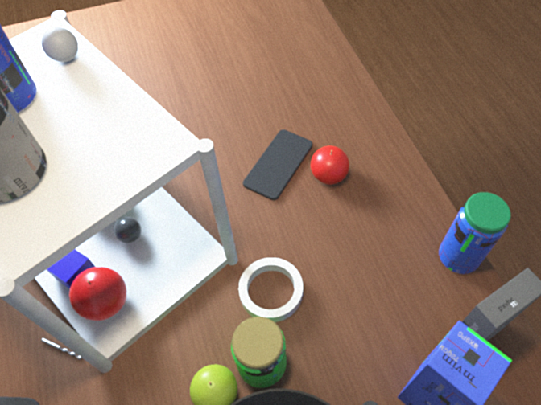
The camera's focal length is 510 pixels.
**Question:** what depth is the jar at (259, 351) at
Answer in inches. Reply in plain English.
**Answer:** The jar at (259, 351) lies at roughly 25.7 in from the camera.

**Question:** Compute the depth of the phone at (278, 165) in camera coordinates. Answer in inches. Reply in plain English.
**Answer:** The range from the camera to the phone at (278, 165) is 37.0 in.

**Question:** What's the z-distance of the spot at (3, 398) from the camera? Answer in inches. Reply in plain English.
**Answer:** From the viewpoint of this photo, the spot at (3, 398) is 29.2 in away.

